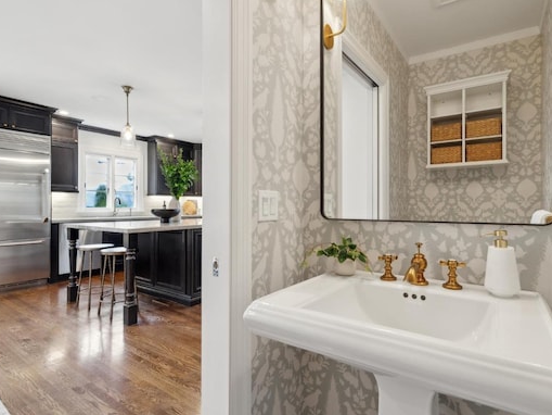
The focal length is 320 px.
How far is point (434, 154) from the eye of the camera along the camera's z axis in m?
1.14

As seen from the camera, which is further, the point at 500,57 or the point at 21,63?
the point at 21,63

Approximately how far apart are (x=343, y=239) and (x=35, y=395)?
79.8 inches

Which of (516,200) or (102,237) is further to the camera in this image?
(102,237)

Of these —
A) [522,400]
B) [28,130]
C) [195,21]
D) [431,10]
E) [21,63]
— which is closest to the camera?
[522,400]

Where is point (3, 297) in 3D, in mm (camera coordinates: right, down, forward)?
(-3225, 1070, 4039)

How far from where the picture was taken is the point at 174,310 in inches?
137

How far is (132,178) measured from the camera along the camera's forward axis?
6.22 meters

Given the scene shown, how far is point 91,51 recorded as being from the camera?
9.79 feet

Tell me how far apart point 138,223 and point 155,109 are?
1.83m

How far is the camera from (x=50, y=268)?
4626 millimetres

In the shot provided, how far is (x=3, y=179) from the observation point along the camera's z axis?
13.4 ft

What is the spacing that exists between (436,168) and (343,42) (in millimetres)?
672

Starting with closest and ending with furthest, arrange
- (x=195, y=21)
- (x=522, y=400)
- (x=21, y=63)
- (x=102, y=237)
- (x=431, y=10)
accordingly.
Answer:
(x=522, y=400) → (x=431, y=10) → (x=195, y=21) → (x=21, y=63) → (x=102, y=237)

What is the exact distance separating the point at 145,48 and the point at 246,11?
89.0 inches

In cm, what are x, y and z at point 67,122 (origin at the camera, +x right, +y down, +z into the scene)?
(-309, -127, 505)

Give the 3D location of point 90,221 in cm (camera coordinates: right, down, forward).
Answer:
(-288, 22, 523)

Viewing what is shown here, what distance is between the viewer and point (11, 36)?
9.05 feet

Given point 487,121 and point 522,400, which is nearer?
point 522,400

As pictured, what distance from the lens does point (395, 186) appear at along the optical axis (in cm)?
120

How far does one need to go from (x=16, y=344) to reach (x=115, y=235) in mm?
2951

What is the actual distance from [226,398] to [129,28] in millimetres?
2727

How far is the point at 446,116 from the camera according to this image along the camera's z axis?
3.65 feet
